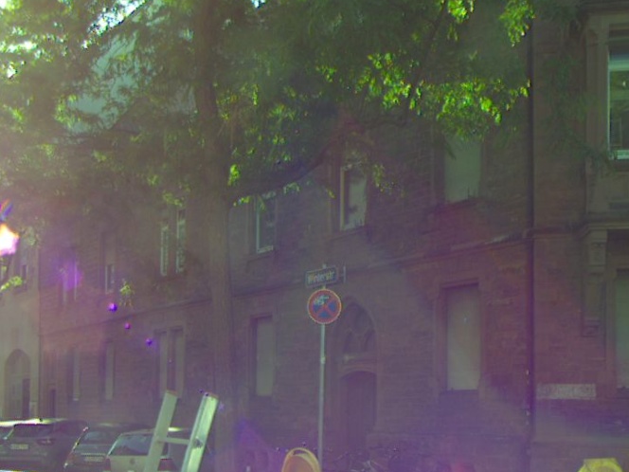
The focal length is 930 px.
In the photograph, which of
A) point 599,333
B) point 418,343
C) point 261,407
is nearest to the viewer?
point 599,333

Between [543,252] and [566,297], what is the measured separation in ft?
2.78

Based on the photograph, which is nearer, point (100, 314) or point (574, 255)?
point (574, 255)

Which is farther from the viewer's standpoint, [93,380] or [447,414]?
[93,380]

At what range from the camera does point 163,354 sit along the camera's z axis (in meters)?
27.1

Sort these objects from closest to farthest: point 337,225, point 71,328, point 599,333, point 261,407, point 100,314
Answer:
1. point 599,333
2. point 337,225
3. point 261,407
4. point 100,314
5. point 71,328

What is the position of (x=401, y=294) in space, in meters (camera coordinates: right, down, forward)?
(1.73, 1.19, 19.75)

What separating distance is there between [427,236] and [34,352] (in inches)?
867

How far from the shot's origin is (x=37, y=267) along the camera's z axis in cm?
3660

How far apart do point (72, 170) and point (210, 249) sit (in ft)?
19.4

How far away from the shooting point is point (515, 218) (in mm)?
17533

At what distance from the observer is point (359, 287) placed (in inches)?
817

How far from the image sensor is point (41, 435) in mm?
21004

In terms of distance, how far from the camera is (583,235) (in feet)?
53.5

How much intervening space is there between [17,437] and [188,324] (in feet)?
21.5

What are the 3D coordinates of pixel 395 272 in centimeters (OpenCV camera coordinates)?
(164, 77, 1995)

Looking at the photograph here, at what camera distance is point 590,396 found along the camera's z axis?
54.2ft

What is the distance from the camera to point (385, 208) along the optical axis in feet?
66.9

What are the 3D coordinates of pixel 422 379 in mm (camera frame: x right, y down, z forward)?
(2127, 2787, 18942)

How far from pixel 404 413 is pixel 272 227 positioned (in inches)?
251

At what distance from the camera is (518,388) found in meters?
17.1

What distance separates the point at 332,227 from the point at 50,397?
18.7 metres

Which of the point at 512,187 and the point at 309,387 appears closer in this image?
the point at 512,187
